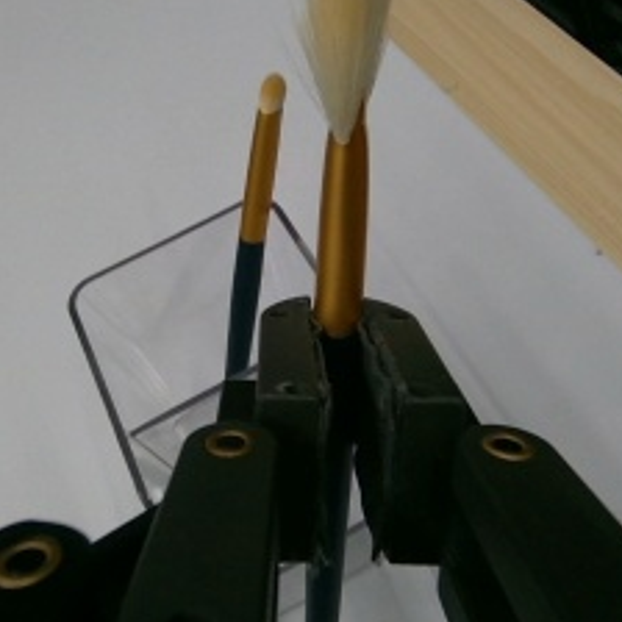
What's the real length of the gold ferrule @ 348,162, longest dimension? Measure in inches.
~1.2 inches
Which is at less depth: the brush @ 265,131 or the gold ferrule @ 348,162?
the gold ferrule
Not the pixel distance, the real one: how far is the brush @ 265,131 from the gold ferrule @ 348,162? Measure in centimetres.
~6.3 centimetres
